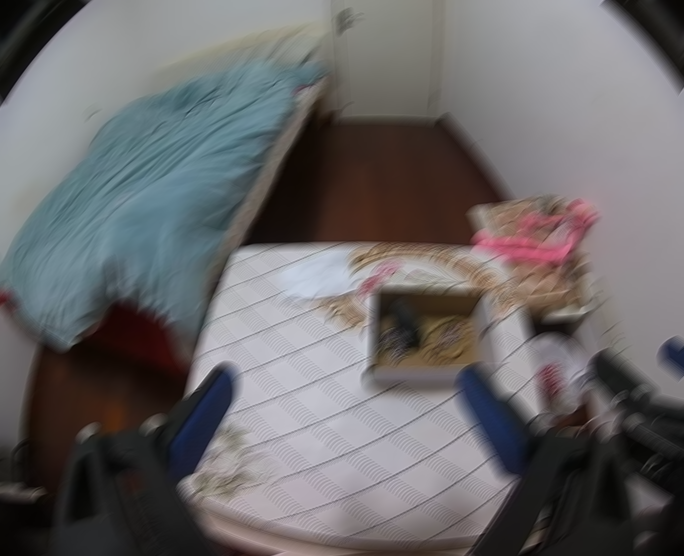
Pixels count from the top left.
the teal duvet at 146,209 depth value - 398 millimetres
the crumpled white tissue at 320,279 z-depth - 466 millimetres
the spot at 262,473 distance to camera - 282 millimetres
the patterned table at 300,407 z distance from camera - 342 millimetres
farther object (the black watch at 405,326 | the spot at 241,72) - The spot at 241,72
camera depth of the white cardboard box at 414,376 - 322 millimetres
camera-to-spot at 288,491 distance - 267 millimetres
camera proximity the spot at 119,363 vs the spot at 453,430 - The spot at 453,430
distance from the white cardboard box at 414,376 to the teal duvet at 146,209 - 533 millimetres
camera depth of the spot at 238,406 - 343 millimetres
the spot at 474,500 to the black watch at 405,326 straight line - 278 millimetres
